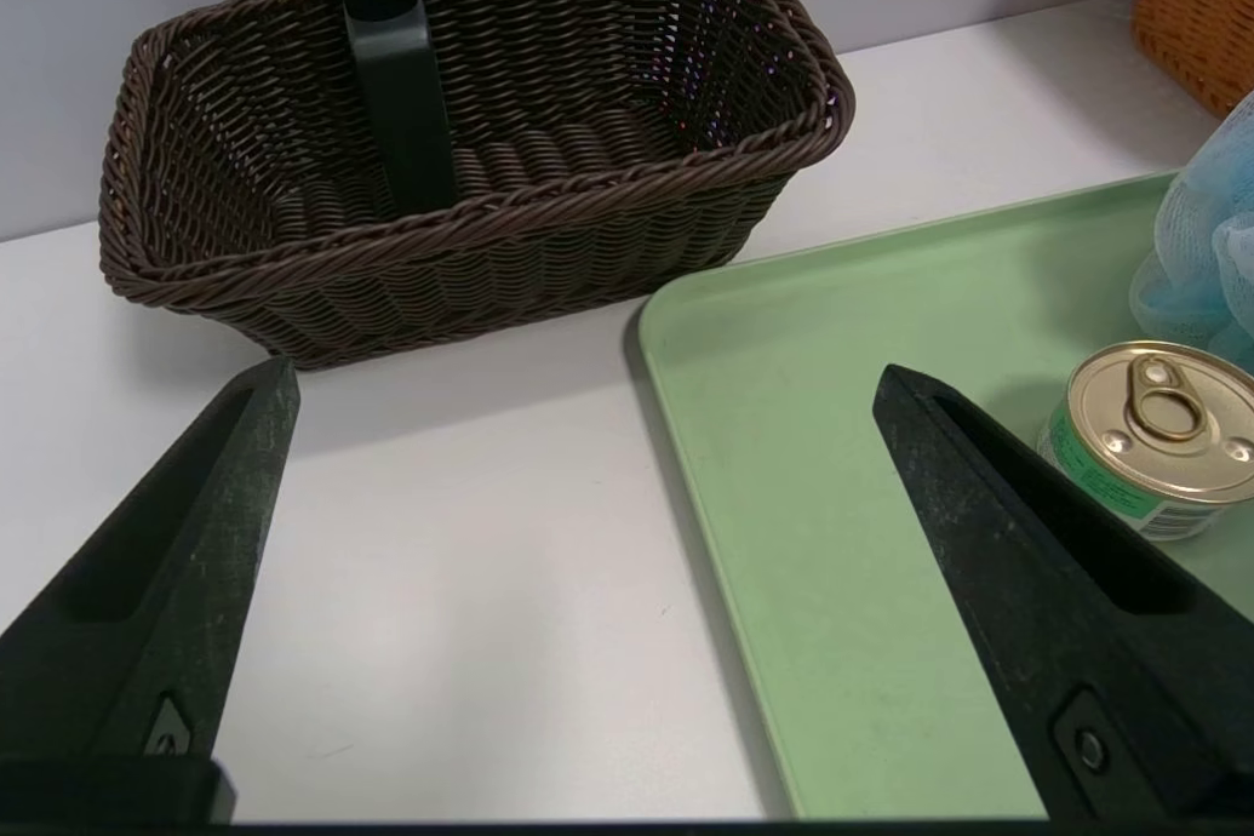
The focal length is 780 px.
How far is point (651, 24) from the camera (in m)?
0.418
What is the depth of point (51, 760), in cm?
5.7
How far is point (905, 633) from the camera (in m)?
0.272
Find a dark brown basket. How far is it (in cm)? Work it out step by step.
Location: (480, 248)
Edges: (98, 216), (836, 57)
Span in pixels = √((836 - 98)² + (216 - 57)²) = 755 px
True span ≈ 30.1 cm
Depth = focal length · true span / span in pixels = 780 · 30.1 / 755 = 31.1 cm
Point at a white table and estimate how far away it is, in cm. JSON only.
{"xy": [431, 595], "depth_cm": 30.7}
